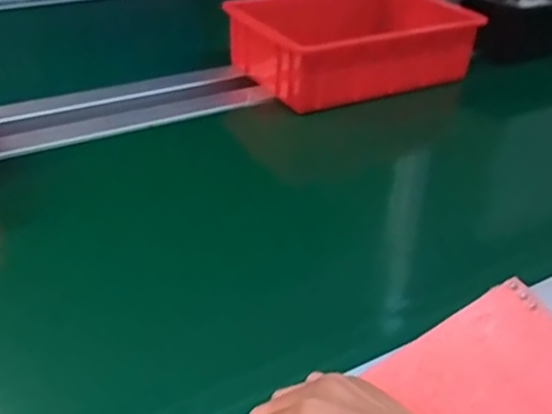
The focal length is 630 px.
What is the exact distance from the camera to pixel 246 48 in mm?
841

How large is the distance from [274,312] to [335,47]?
28.70 inches

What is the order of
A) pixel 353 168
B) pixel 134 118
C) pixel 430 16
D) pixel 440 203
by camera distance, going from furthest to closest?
1. pixel 440 203
2. pixel 353 168
3. pixel 430 16
4. pixel 134 118

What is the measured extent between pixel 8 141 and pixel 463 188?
849 mm

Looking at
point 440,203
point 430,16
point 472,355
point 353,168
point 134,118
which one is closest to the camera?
point 472,355

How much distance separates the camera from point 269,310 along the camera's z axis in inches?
52.24

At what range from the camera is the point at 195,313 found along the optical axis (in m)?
1.35

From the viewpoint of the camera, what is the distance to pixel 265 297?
1316 mm

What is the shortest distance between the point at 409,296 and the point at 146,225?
1.937 feet

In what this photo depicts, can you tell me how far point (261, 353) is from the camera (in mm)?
1365

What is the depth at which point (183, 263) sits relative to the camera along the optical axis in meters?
1.32

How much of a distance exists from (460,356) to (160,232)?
3.203 ft

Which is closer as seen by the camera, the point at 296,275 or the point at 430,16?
the point at 430,16

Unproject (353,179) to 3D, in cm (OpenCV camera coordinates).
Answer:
(13.8, -5.0, 113.0)

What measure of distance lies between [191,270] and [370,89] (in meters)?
0.66

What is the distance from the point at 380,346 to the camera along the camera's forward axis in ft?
4.75

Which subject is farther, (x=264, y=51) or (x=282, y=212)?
(x=282, y=212)

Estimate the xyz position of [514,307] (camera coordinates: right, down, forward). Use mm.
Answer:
(148, 63, 399)

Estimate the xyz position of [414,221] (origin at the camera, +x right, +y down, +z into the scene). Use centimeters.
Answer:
(27.0, 2.9, 124.5)

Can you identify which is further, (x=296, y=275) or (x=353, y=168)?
(x=296, y=275)

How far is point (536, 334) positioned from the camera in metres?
0.39

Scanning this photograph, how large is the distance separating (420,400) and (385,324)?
1091 mm

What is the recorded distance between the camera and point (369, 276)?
133.7 cm
